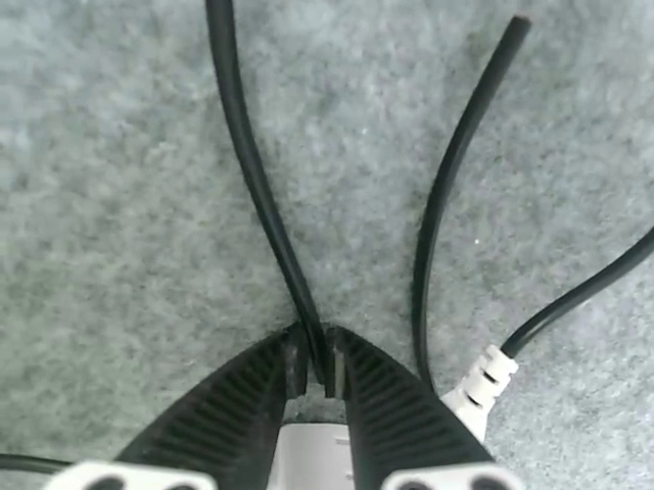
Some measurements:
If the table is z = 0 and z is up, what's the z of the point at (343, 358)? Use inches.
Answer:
0.6 inches.
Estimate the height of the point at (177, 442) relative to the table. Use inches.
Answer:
1.3 inches.
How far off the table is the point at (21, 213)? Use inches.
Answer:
0.0 inches.
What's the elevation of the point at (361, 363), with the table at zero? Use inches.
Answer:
0.7 inches.
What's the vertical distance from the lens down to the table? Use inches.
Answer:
3.8 inches.
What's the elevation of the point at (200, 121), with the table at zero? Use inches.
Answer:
0.0 inches.
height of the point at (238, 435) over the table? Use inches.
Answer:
1.3 inches.
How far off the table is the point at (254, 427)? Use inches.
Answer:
1.2 inches.
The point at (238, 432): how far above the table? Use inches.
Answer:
1.3 inches.
